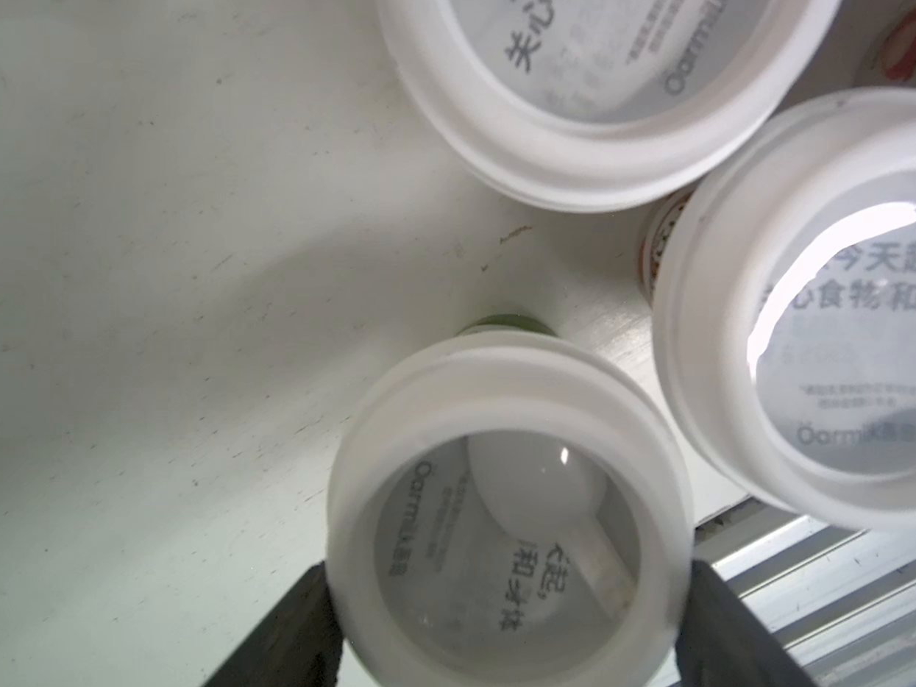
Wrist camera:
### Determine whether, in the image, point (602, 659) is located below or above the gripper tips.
below

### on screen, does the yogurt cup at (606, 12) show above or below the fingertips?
above

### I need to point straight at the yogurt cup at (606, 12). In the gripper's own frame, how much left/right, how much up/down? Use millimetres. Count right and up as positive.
15, 91

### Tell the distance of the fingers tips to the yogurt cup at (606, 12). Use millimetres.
97

